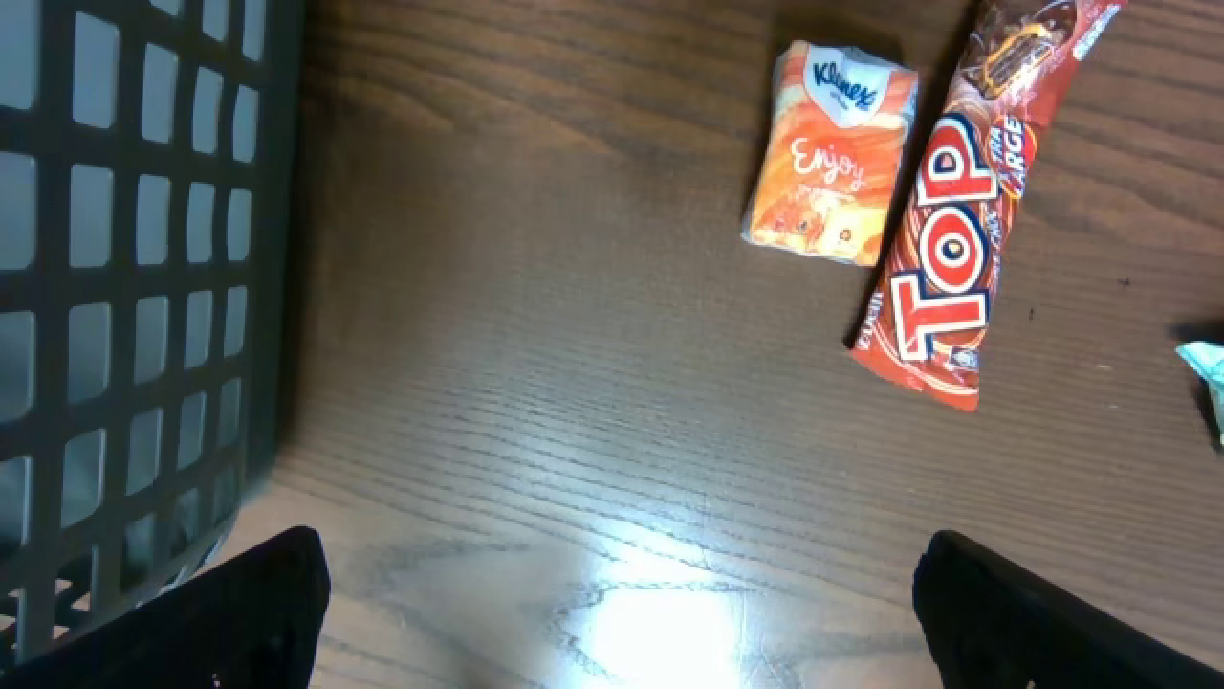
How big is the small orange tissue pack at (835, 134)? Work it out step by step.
Physical size ≈ 7.8 cm
Edge pixels: (812, 255), (853, 47)
Apparent size = √((853 - 812)² + (255 - 47)²) = 212 px
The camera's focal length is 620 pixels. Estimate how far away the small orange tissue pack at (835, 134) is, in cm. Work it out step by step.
Distance = focal length · physical size / apparent size = 620 · 7.8 / 212 = 22.8 cm
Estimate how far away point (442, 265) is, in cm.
27.9
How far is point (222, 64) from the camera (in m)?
0.204
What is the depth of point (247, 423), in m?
0.259
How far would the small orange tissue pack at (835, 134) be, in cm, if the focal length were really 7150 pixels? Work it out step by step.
Distance = focal length · physical size / apparent size = 7150 · 7.8 / 212 = 263.1 cm
